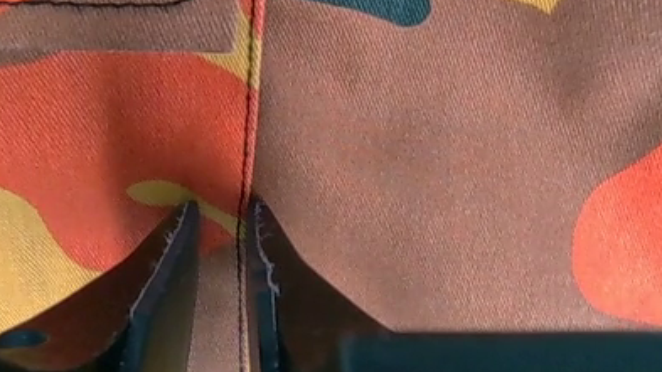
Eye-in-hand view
Relative to the gripper, the trousers near <467, 71> are on the right.
Ignoring sideways offset, the trousers near <467, 71> are ahead of the fingertips along the gripper's pointing direction by 0.7 cm.
